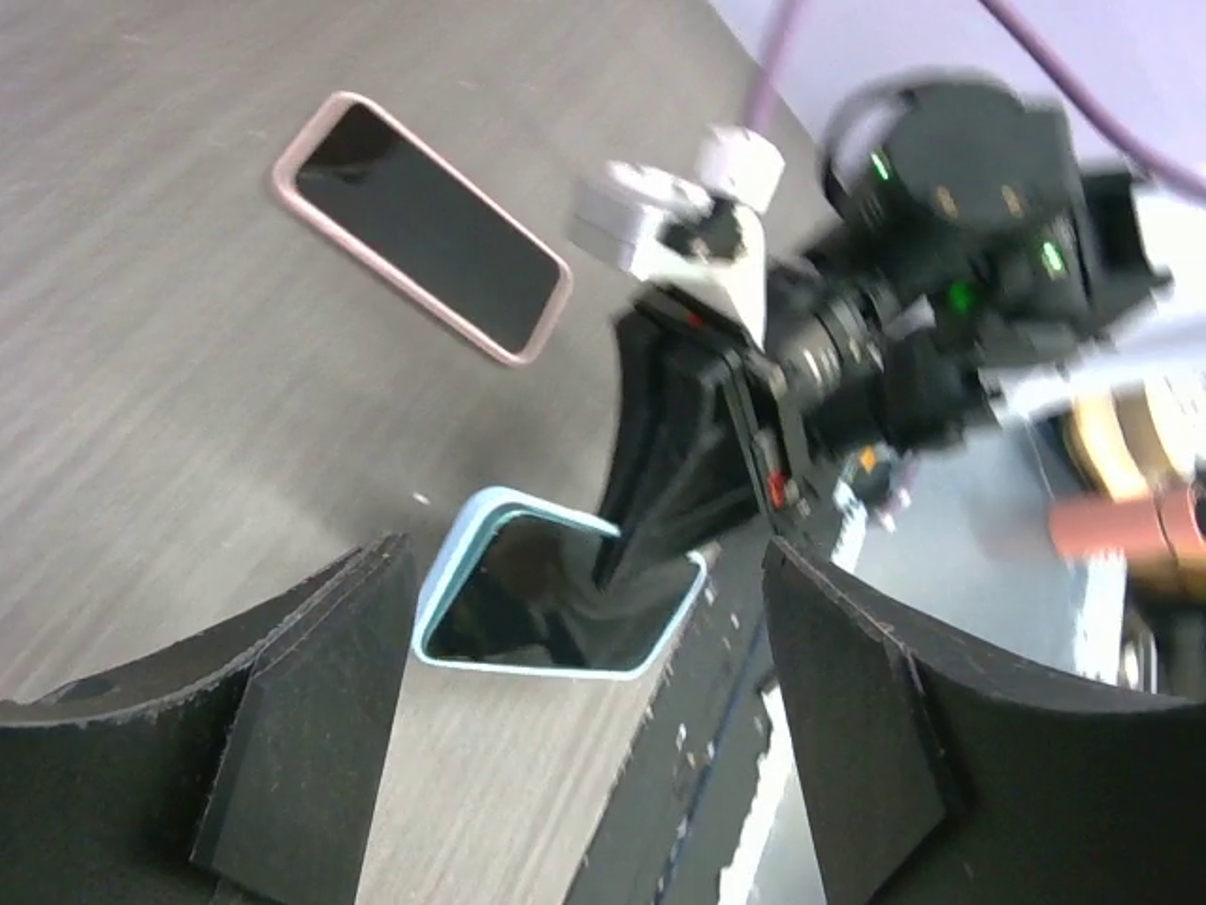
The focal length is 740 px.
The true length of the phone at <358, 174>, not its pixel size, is 17.1 cm.
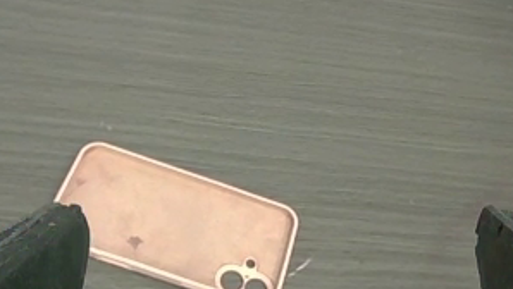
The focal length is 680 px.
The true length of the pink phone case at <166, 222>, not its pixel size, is 16.6 cm.
